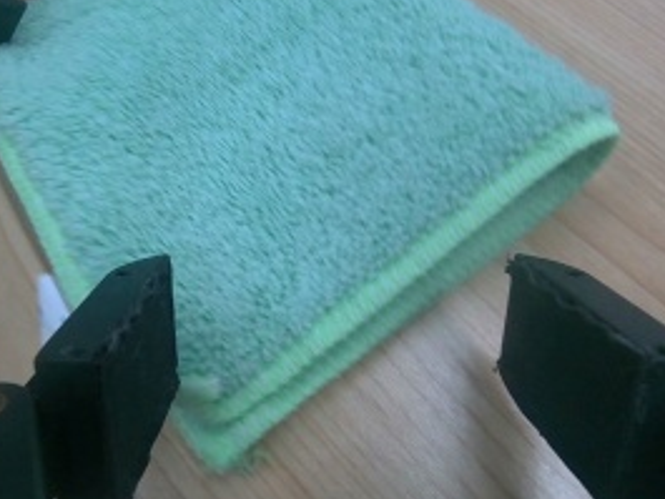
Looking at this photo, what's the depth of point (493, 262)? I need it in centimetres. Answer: 13.2 cm.
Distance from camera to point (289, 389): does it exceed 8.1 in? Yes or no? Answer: No.
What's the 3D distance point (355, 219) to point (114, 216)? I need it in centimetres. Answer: 4.9 cm.
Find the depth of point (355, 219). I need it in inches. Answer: 4.5 in.
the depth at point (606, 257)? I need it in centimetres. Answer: 13.2 cm.
